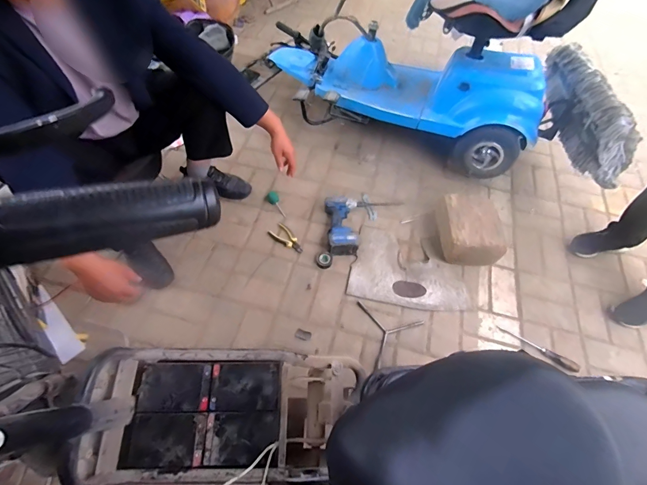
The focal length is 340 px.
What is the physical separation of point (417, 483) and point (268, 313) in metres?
0.809

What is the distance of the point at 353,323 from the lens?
1.084m

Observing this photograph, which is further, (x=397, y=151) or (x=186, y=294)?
(x=397, y=151)

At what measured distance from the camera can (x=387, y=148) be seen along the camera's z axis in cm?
151.8

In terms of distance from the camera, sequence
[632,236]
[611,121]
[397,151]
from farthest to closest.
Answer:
[397,151] → [632,236] → [611,121]

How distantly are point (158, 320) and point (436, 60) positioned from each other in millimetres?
1979

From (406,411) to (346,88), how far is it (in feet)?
4.318

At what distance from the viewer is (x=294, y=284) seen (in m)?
1.139

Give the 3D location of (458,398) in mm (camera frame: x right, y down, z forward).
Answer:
(143, 166, 358)

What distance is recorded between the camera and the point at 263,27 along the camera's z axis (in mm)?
2020

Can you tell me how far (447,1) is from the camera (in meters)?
1.051

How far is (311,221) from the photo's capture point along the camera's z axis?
4.208 feet

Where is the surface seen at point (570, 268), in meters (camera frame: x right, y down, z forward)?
(0.896, 0.095, 1.216)

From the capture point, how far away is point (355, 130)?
1.546m

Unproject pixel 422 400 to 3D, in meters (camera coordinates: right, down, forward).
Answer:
(0.108, 0.174, 0.370)

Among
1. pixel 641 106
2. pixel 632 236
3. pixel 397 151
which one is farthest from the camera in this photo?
pixel 641 106

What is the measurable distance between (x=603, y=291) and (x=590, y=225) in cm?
27.6

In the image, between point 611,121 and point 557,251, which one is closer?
point 611,121

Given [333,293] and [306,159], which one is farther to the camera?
[306,159]

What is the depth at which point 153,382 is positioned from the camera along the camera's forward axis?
72.9cm

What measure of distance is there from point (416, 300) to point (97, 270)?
901 millimetres

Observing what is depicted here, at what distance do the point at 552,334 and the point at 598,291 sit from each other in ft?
1.136

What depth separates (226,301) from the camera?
1.116m
